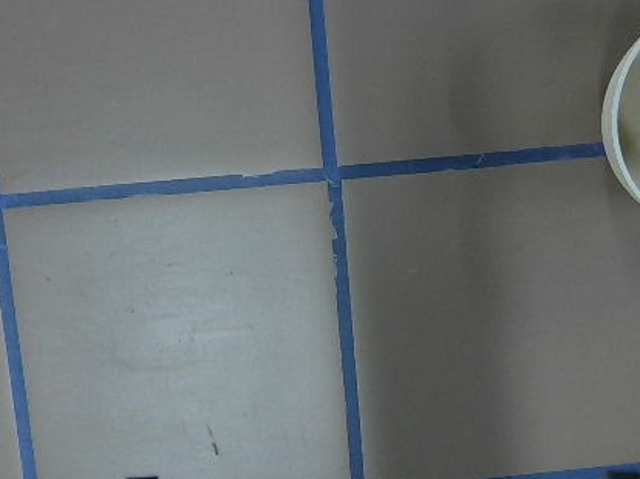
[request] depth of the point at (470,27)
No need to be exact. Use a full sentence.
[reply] The point at (470,27) lies at roughly 0.49 m from the camera.
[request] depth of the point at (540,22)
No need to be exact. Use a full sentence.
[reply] The point at (540,22) lies at roughly 0.49 m from the camera.
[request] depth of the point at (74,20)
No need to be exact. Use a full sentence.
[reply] The point at (74,20) lies at roughly 0.49 m from the camera.
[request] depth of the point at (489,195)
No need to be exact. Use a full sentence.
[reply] The point at (489,195) lies at roughly 0.51 m from the camera.
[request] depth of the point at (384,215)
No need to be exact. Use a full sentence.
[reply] The point at (384,215) lies at roughly 0.51 m from the camera.
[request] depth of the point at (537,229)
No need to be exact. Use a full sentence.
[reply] The point at (537,229) lies at roughly 0.51 m from the camera.
